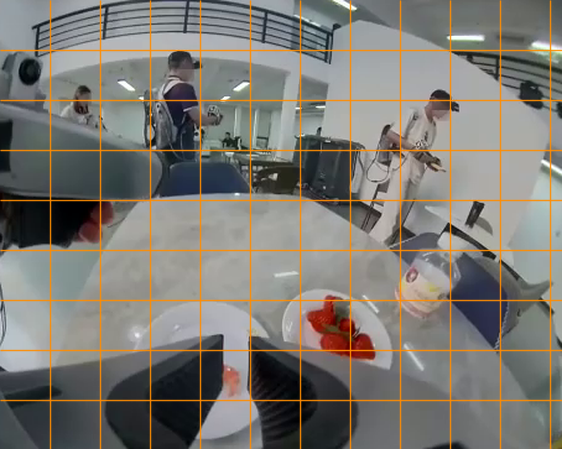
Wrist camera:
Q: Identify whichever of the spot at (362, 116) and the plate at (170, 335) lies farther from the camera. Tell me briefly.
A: My answer is the spot at (362, 116).
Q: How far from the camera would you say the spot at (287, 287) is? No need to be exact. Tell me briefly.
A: Estimated at 29 cm.
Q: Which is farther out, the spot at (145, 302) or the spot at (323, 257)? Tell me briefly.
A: That would be the spot at (323, 257).
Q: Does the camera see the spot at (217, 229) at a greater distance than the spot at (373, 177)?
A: No
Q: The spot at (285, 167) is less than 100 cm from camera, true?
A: No
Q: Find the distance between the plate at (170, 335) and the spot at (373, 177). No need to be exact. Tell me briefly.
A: Estimated: 362 cm.
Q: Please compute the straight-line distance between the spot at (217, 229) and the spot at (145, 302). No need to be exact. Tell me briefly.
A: Just about 24 cm.
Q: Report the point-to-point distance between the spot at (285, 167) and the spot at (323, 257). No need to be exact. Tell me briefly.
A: Approximately 166 cm.
